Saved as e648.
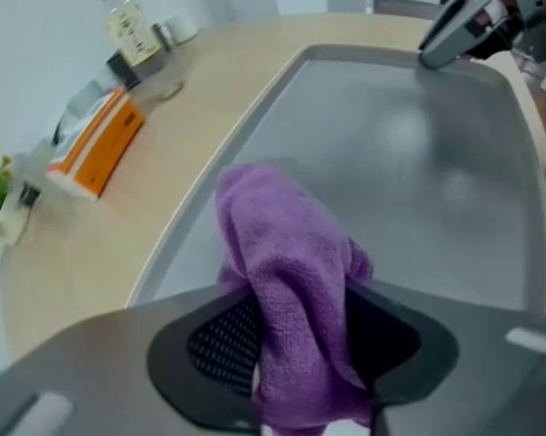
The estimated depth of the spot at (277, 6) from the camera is 57.3 cm.
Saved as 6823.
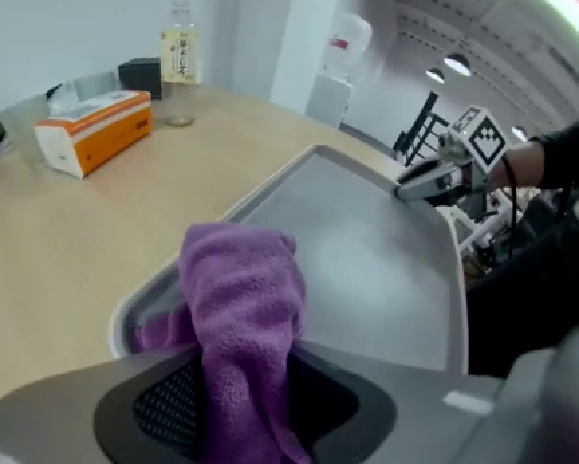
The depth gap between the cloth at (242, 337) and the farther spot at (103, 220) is 6.8 cm.
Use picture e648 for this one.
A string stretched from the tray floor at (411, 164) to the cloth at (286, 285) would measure 12.6 cm.
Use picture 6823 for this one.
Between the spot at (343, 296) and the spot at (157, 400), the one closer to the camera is the spot at (157, 400).
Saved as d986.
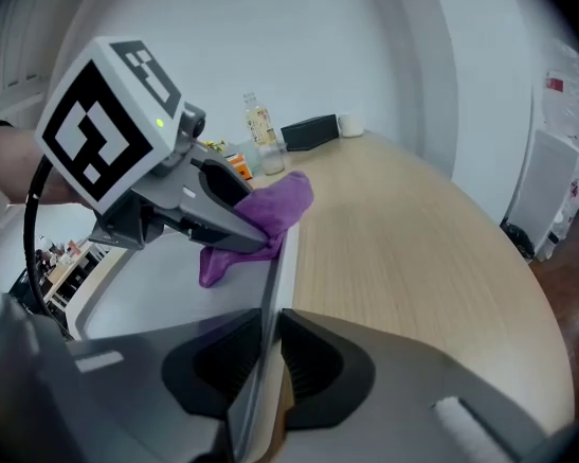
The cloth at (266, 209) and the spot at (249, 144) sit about 49.2 cm from each other.
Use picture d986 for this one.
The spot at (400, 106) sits 55.6 cm from the camera.
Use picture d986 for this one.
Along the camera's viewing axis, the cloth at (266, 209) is 14.8 cm out.
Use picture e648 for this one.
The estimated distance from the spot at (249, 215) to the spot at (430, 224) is 11.3 cm.
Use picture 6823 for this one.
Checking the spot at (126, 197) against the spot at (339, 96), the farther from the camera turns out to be the spot at (339, 96).
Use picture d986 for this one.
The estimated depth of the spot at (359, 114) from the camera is 52.8 cm.
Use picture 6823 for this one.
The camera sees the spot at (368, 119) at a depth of 384.7 cm.
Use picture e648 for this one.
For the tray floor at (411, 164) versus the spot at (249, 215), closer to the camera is the spot at (249, 215).
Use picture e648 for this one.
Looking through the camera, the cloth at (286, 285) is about 8.3 cm away.
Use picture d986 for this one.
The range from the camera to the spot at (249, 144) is 52.4 cm.
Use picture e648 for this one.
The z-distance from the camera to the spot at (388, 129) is 14.4 cm.
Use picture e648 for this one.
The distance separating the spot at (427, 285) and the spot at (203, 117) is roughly 29.8 cm.
